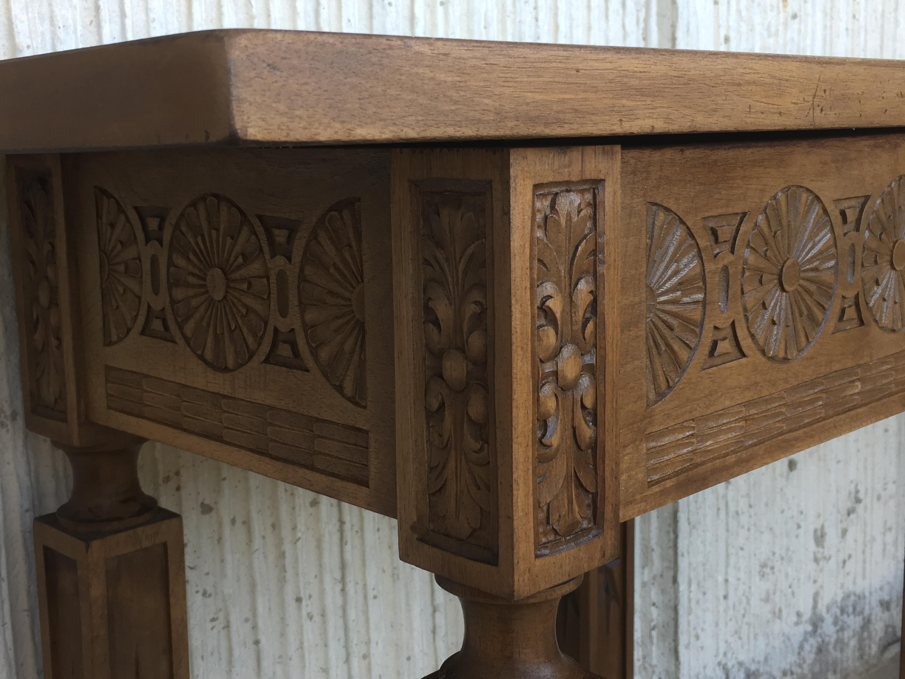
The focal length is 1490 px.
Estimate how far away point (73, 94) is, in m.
0.475
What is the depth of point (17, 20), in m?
0.733
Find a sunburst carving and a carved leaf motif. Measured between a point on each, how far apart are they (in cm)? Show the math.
Sunburst carving: pixel (337, 298), depth ≈ 55.5 cm
Carved leaf motif: pixel (565, 360), depth ≈ 49.5 cm
Gap across the image ≈ 8.3 cm
Depth gap = 55.5 - 49.5 = 6.0 cm
Distance = √(gap across the image² + depth gap²) = √(8.3² + 6.0²) = 10.2 cm
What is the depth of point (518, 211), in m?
0.470
